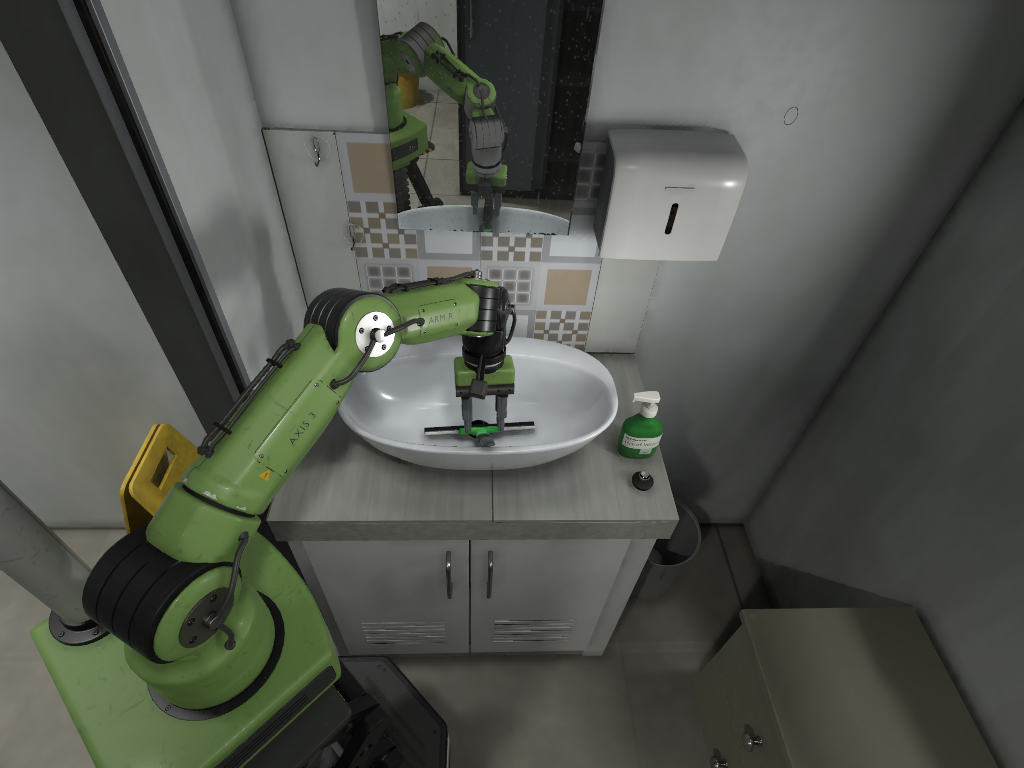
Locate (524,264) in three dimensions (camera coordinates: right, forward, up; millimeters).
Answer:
(26, 1169, 246)

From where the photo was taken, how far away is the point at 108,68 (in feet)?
1.868

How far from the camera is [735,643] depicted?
4.005 feet

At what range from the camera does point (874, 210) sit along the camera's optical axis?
1120 mm

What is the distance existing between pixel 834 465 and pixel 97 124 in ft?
5.336

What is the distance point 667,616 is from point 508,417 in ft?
3.197

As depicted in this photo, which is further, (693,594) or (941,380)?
(693,594)

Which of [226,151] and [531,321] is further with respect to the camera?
[531,321]

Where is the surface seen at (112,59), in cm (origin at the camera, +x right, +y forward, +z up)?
(-40.1, 57.0, 32.6)

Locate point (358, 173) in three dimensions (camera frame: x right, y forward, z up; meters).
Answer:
(-0.275, 1.018, 0.378)

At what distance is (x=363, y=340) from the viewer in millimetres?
616

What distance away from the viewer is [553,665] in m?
1.616

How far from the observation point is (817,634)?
3.740 feet

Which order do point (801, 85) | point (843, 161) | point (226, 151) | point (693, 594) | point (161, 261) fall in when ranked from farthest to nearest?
point (693, 594) > point (843, 161) > point (801, 85) > point (226, 151) > point (161, 261)

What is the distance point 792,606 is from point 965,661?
60.1cm

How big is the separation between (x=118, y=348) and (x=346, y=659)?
90.4 centimetres

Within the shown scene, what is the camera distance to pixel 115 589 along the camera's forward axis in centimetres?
51.2

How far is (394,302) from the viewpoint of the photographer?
66.3 cm

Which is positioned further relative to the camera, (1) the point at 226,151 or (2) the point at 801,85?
(2) the point at 801,85

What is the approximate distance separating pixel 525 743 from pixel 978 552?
112.2cm

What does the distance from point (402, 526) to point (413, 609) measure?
0.395 metres

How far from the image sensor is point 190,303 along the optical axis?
31.10 inches

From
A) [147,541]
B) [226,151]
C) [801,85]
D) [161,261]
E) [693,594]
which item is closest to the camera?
[147,541]
